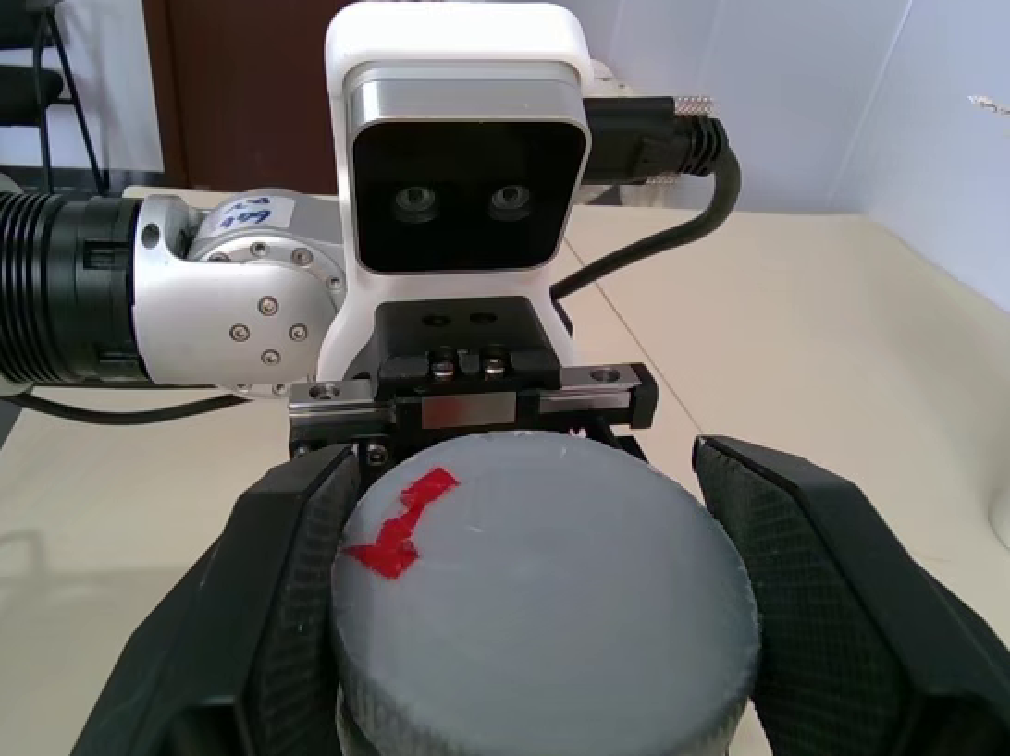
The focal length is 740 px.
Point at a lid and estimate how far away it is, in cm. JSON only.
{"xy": [539, 631], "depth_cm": 7.4}
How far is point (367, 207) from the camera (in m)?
0.134
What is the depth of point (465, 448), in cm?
9.6
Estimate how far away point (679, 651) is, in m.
0.073
